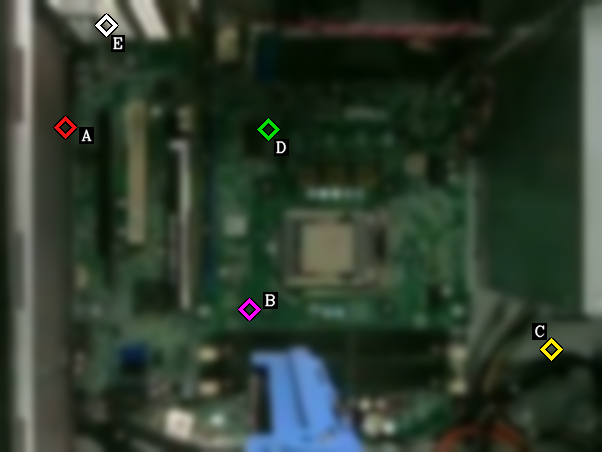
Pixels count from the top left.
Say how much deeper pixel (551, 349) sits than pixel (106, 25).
6.7 centimetres
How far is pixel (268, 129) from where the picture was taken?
44.0 centimetres
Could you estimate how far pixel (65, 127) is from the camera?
42.2 centimetres
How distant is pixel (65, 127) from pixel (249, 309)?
15.8 centimetres
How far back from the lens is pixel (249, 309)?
43.8 centimetres
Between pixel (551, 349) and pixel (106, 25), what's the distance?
33.7 centimetres
